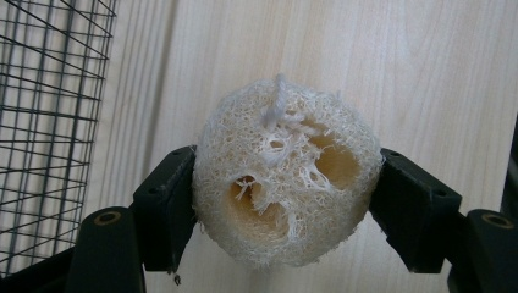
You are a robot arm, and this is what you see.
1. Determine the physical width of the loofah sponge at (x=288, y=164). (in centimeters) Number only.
5.8
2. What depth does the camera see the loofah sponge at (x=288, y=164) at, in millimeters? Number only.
77
